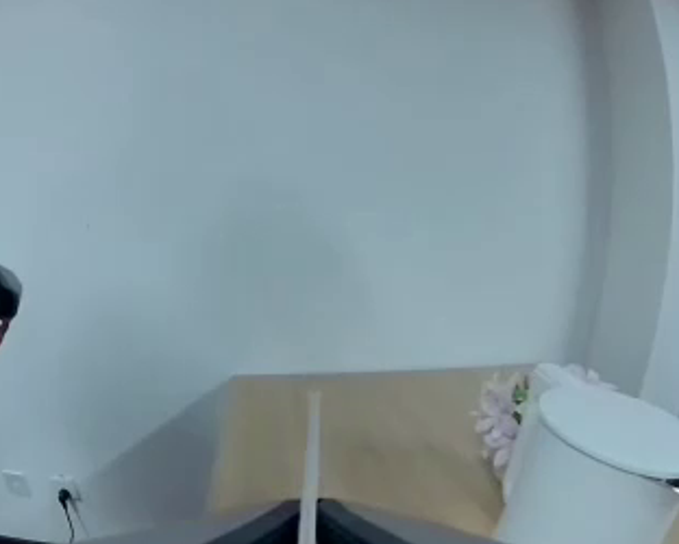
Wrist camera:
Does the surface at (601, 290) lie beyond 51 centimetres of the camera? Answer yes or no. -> Yes.
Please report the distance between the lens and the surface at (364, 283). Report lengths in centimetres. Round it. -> 85 centimetres.
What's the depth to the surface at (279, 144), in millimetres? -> 779 millimetres.
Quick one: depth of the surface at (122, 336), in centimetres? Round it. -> 72 centimetres.
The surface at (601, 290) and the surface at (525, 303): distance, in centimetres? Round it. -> 37 centimetres.
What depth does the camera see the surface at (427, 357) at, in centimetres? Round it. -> 91 centimetres.
